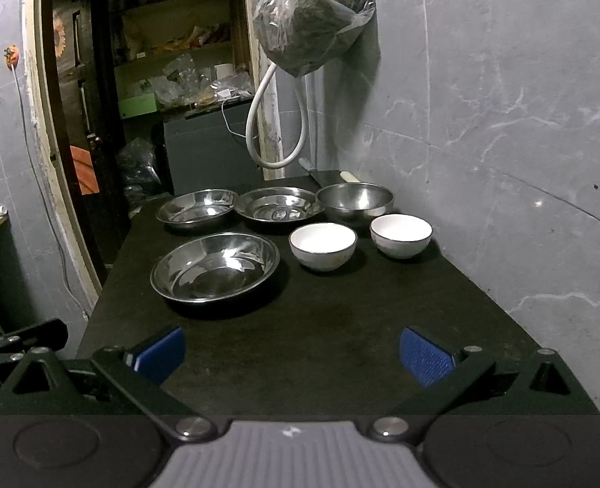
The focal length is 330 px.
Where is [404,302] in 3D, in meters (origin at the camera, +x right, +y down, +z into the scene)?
(0.119, 0.066, 0.368)

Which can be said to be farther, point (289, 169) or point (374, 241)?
point (289, 169)

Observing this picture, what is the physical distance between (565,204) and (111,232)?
2.017 meters

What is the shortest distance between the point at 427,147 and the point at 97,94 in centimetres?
169.4

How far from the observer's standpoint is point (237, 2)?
1.700m

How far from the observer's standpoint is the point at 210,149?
52.47 inches

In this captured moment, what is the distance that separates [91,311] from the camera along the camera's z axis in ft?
3.566

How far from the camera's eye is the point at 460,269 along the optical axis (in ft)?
1.369

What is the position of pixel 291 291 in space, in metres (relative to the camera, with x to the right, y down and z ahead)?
(-0.011, 0.057, 0.403)

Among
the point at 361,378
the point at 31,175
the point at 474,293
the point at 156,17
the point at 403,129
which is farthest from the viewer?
the point at 156,17

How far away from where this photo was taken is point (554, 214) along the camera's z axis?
0.250 m

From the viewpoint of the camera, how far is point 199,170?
136.5 centimetres

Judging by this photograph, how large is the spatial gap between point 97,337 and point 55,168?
2.718ft

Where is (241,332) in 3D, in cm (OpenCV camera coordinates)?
(-6.1, 9.3, 34.3)

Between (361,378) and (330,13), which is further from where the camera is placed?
(330,13)

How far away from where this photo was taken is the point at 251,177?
144.0 centimetres

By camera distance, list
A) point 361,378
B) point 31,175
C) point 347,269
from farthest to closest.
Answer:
point 31,175, point 347,269, point 361,378

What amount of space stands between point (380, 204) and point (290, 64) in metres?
0.350

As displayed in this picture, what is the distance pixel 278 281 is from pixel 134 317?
0.617ft

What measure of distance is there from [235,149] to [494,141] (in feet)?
3.888

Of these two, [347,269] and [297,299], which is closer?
[297,299]

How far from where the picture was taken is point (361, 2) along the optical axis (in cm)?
45.9

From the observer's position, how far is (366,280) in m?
0.413
